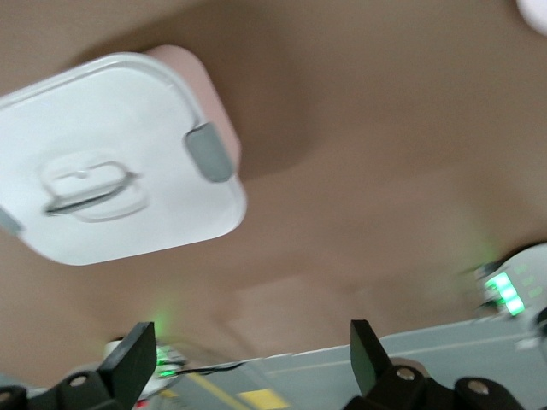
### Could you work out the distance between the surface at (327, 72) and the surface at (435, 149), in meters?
0.207 meters

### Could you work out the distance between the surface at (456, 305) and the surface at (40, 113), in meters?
0.844 meters

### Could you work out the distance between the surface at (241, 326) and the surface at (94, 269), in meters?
0.393 meters

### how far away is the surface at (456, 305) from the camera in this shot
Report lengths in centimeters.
75.4 centimeters

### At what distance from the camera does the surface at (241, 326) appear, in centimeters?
88.5 centimeters

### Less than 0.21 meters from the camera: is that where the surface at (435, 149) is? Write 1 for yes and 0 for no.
0

